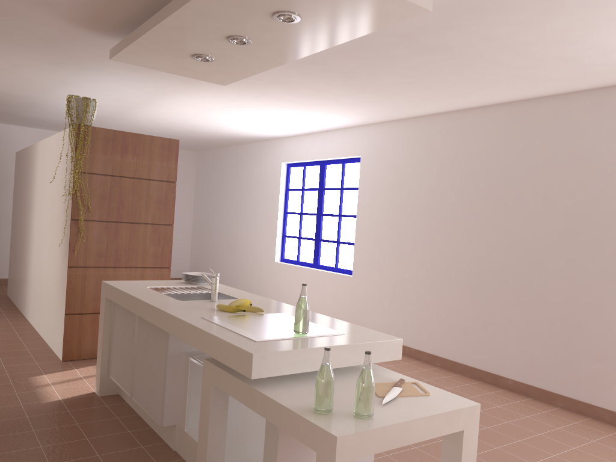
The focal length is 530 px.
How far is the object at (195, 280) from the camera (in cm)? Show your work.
Opposite edges: (183, 280), (204, 280)
Physical size: about 16.3 cm
Size in the image = 204 - 183 = 21 px
Distance from the camera = focal length * physical size / size in the image = 530 * 16.3 / 21 = 411.4 cm
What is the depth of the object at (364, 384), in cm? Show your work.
Opposite edges: (367, 350), (363, 418)
Physical size: about 24.1 cm
Size in the image = sqrt((367 - 363)^2 + (418 - 350)^2) = 68 px
Distance from the camera = focal length * physical size / size in the image = 530 * 24.1 / 68 = 187.8 cm
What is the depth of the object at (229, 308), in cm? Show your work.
Opposite edges: (216, 307), (244, 310)
Physical size: about 15.6 cm
Size in the image = sqrt((244 - 216)^2 + (310 - 307)^2) = 28 px
Distance from the camera = focal length * physical size / size in the image = 530 * 15.6 / 28 = 295.3 cm
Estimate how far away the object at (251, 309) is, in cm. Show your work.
Opposite edges: (237, 307), (263, 310)
Physical size: about 14.9 cm
Size in the image = sqrt((263 - 237)^2 + (310 - 307)^2) = 26 px
Distance from the camera = focal length * physical size / size in the image = 530 * 14.9 / 26 = 303.7 cm
